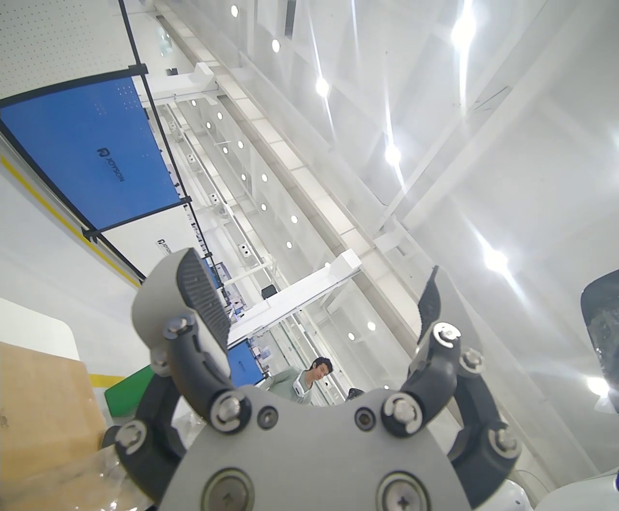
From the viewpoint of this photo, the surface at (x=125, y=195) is 222cm away.
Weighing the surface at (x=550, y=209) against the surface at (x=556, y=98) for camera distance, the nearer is the surface at (x=556, y=98).
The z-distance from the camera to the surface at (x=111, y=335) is 197cm.
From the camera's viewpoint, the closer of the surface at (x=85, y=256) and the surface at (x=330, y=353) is the surface at (x=85, y=256).
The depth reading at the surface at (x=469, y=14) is 230cm.
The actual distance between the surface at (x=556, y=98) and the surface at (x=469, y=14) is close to 135cm.
